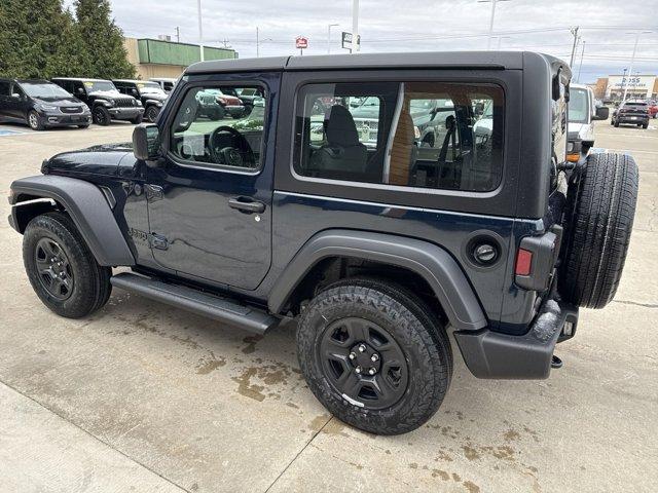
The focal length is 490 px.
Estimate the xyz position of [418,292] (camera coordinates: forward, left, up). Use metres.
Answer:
(2.44, -0.45, -0.23)

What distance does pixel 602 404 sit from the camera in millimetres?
2773

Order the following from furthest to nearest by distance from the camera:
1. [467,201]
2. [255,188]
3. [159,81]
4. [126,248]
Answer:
[159,81]
[126,248]
[255,188]
[467,201]

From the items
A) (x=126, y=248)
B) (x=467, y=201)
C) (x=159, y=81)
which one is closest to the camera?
(x=467, y=201)

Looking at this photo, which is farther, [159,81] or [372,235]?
[159,81]

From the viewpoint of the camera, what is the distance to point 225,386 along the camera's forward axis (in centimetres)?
287

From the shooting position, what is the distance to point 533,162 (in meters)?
1.95

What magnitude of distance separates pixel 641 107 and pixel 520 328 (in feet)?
95.0

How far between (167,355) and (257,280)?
0.92 metres

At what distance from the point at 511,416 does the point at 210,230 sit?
1974 mm

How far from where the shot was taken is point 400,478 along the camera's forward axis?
2.23 metres

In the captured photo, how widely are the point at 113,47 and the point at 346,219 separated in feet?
91.6

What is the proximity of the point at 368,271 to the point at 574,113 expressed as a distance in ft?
28.4

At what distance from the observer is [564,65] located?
2496mm

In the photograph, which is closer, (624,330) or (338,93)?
(338,93)

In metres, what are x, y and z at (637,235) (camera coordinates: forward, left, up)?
(5.99, -3.77, 0.13)

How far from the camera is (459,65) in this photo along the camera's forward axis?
2.03 meters

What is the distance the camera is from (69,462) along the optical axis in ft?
7.43

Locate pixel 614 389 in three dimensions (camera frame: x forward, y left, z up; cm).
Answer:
(291, -169, -85)

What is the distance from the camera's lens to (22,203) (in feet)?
13.1

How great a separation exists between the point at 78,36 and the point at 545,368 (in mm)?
27414

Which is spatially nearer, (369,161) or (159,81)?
(369,161)

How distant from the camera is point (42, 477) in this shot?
85.8 inches
